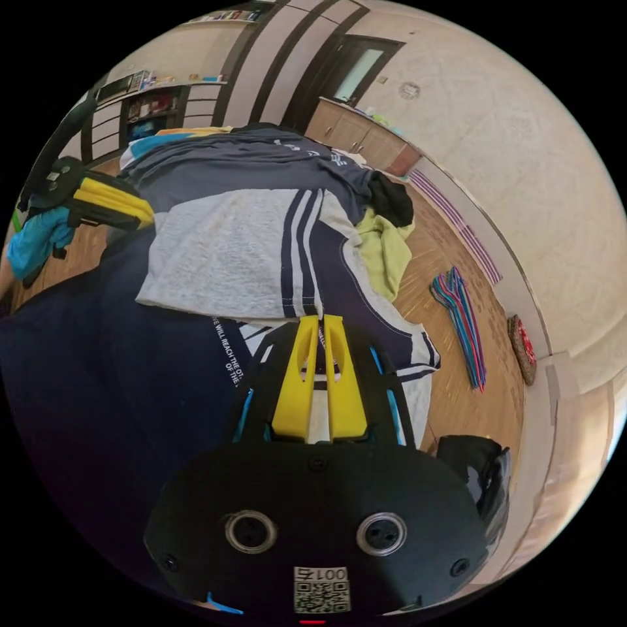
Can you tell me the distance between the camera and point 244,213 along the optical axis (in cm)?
21.5

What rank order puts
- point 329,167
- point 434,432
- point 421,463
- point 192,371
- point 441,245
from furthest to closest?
point 441,245
point 329,167
point 434,432
point 192,371
point 421,463

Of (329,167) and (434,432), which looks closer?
(434,432)

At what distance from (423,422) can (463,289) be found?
23.15 inches

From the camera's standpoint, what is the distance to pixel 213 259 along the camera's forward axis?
186 millimetres

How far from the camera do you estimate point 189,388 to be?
147 mm

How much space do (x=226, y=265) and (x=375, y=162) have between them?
5.556ft

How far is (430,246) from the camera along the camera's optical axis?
68.3 centimetres

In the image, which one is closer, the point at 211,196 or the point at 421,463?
the point at 421,463

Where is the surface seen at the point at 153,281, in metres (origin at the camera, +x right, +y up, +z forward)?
(-0.173, 0.039, 0.149)

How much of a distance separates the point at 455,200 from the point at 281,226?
71.73 inches

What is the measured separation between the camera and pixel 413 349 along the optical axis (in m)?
0.31

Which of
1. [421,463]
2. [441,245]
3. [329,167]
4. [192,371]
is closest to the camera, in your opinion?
[421,463]

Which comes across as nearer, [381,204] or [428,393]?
[428,393]

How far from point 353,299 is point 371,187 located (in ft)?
0.85

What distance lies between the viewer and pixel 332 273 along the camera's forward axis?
282 millimetres

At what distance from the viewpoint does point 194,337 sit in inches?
6.67

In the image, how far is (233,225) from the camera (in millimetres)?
205

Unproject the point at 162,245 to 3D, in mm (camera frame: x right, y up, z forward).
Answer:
(-177, 84, 159)

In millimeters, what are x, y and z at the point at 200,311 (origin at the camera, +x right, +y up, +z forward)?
(-122, 7, 174)

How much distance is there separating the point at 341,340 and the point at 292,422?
0.05 meters

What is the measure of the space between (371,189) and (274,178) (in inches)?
7.96

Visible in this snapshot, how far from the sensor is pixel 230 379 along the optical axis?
6.75 inches
